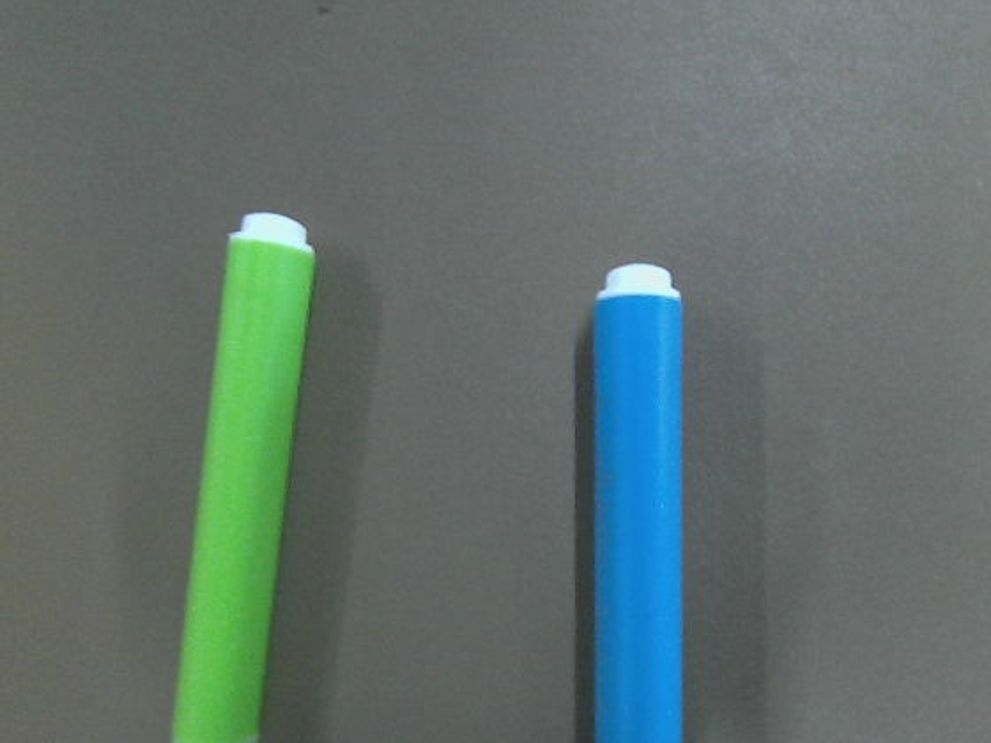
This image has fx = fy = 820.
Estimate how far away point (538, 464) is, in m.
0.158
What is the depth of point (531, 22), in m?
0.161
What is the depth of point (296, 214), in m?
0.161
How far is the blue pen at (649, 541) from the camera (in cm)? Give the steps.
Actual span: about 1.4 cm
Edge pixels: (597, 541), (680, 541)
Apparent span = 680 - 597 = 83 px
Distance = focal length * actual span / apparent span = 820 * 1.4 / 83 = 13.8 cm
